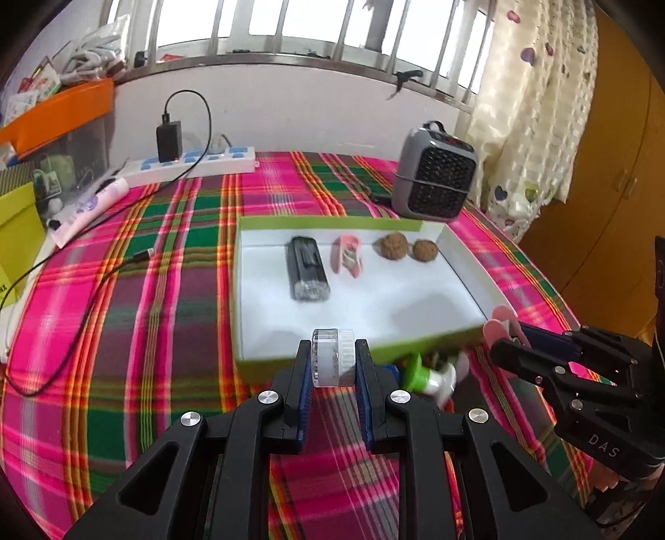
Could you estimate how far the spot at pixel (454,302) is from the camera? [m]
0.240 m
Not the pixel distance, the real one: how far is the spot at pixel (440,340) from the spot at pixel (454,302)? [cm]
8.9 cm
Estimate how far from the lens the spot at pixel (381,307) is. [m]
0.220 m
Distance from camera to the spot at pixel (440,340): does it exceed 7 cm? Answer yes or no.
yes
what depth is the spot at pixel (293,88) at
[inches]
17.1 in
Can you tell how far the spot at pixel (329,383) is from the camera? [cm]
10.4 cm
